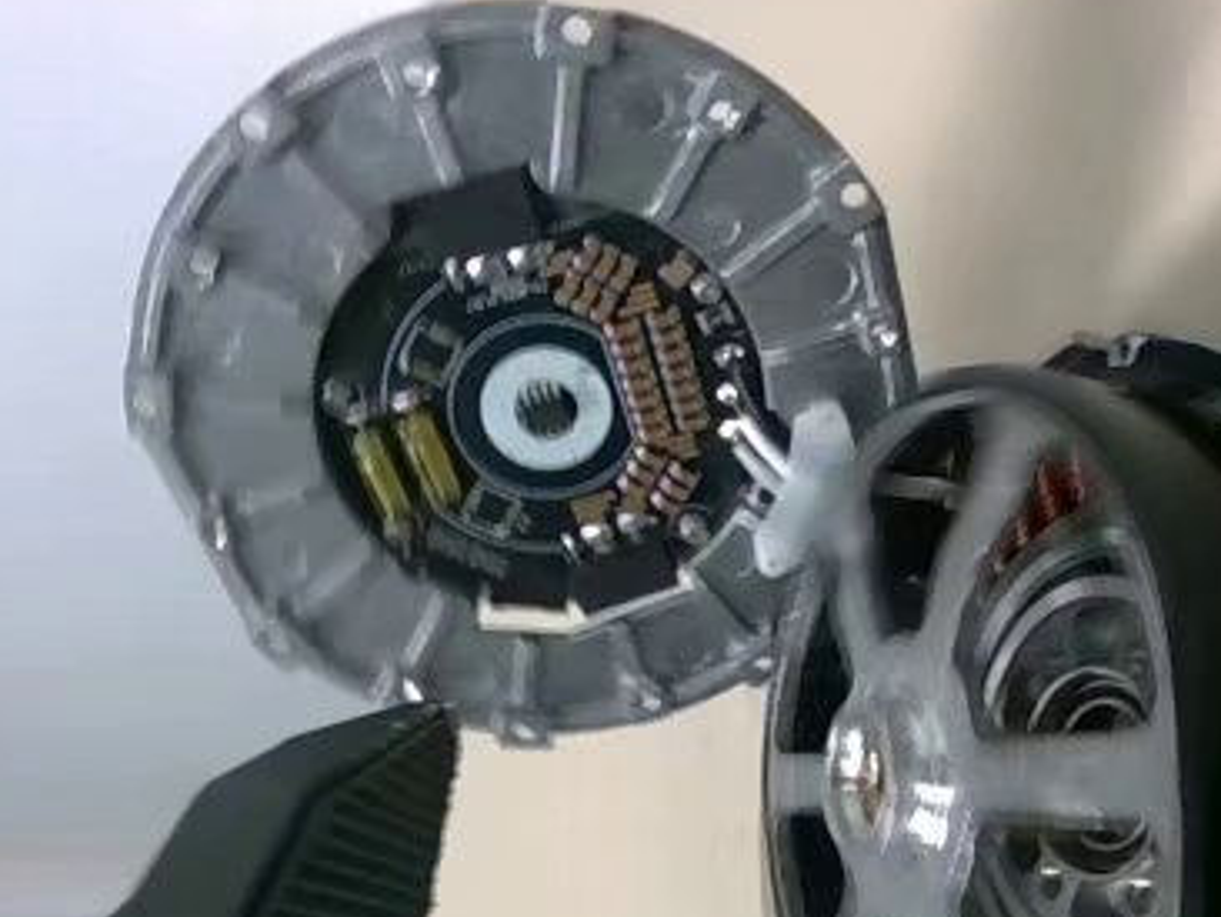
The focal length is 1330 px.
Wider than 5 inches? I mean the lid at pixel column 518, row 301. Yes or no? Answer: No
